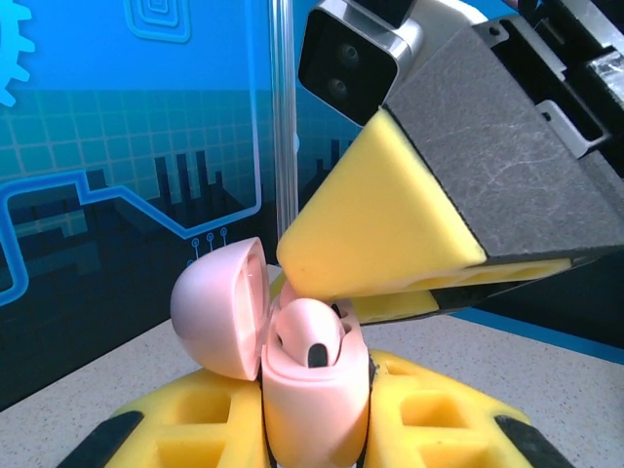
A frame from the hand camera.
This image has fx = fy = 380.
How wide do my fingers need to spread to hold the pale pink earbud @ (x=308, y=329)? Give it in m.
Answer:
0.013 meters.
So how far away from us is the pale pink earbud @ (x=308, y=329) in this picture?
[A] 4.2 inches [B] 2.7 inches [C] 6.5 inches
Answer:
B
